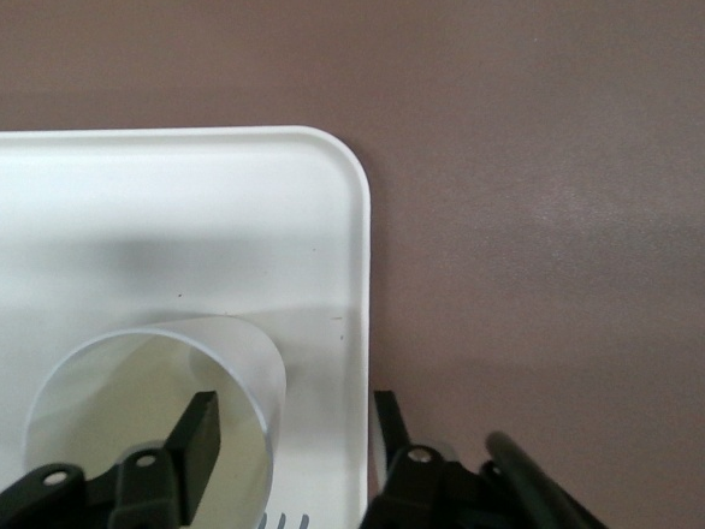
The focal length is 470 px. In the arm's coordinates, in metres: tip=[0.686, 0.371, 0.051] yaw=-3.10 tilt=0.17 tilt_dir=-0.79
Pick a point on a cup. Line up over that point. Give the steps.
Cup: pixel (116, 409)
Where the gripper would land: (292, 411)
Gap right in the image ≈ -0.070 m
Gap up in the image ≈ -0.004 m
Image right, in the arm's axes = (cos(yaw), sin(yaw)) = (cos(-3.10), sin(-3.10)) = (-0.999, -0.042)
Image up, in the arm's axes = (-sin(yaw), cos(yaw)) = (0.042, -0.999)
Move = gap right · image right + gap up · image up = -0.070 · (-0.999, -0.042) + (-0.004) · (0.042, -0.999) = (0.070, 0.007) m
Target = tip + move = (0.686, 0.371) + (0.070, 0.007) = (0.756, 0.378) m
Distance to move = √(0.070² + 0.007²) = 0.070 m
Already lined up (within 0.02 m)? 0.070 ≥ 0.02, so no
